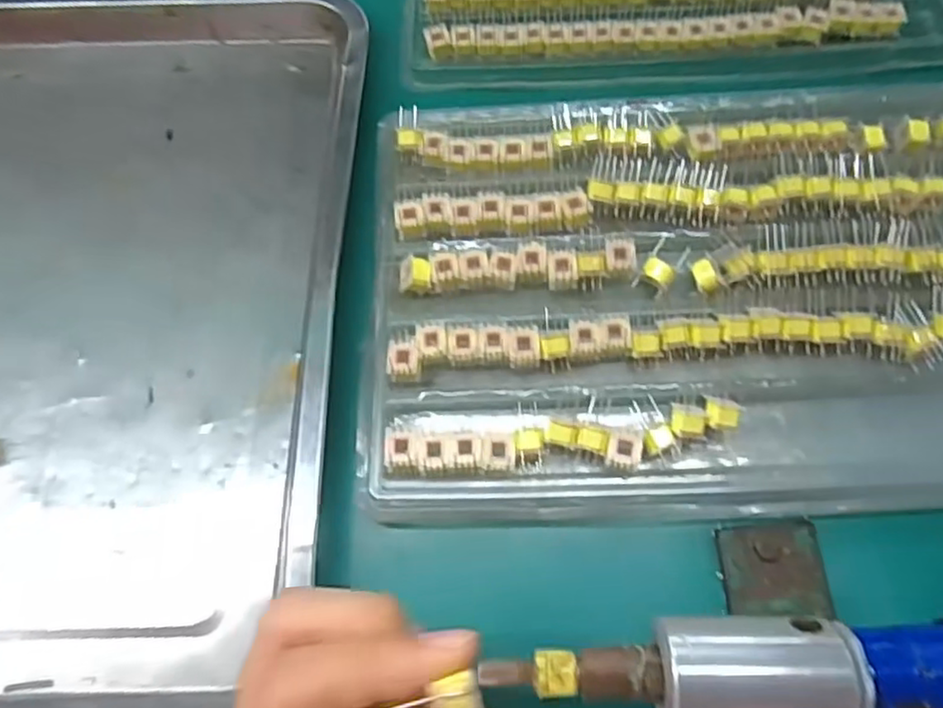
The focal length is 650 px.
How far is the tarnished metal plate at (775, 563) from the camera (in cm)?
26.7
